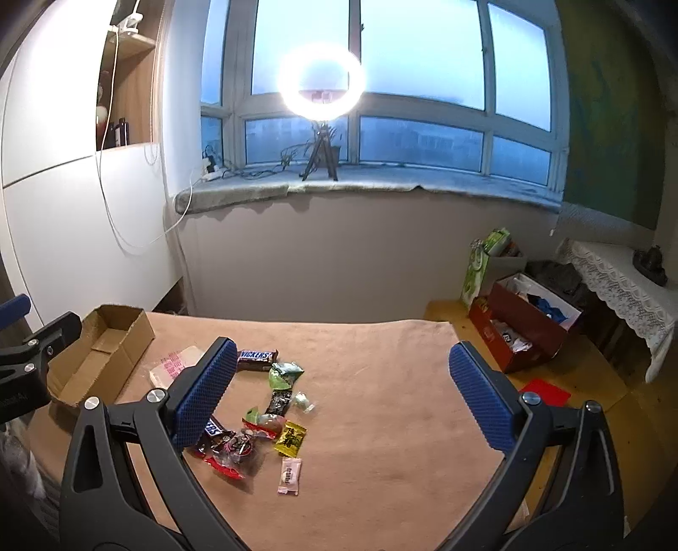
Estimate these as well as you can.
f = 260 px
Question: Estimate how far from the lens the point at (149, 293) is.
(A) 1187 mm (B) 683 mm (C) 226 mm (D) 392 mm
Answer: (B) 683 mm

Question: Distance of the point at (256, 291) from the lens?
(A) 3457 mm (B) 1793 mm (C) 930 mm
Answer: (C) 930 mm

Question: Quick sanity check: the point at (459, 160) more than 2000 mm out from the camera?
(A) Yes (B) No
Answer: (B) No

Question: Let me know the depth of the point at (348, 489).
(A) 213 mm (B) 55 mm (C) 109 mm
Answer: (A) 213 mm

